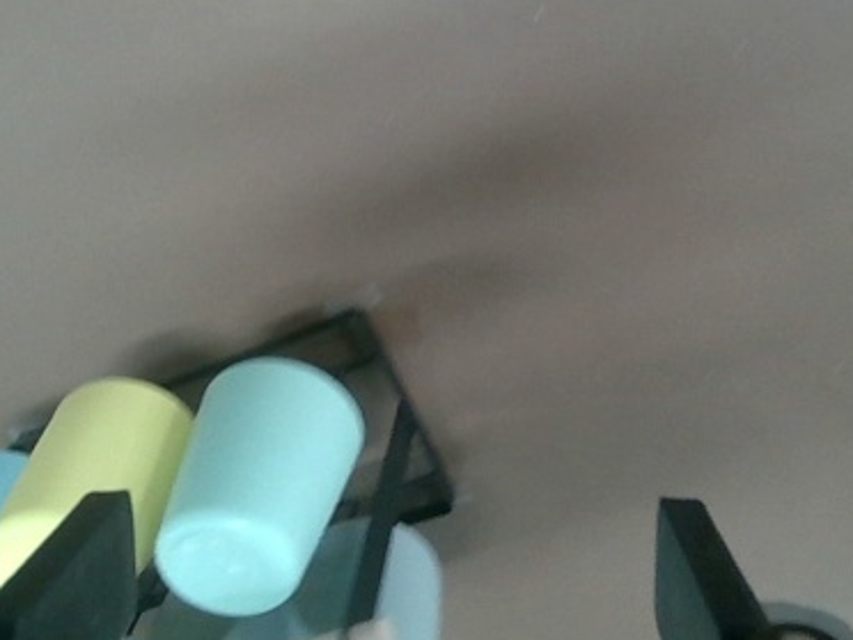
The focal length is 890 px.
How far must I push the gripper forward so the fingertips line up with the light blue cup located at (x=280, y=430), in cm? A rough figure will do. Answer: Around 19 centimetres.
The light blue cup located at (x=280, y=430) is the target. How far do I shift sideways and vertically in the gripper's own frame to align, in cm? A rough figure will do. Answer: Left: 6 centimetres, then down: 6 centimetres.
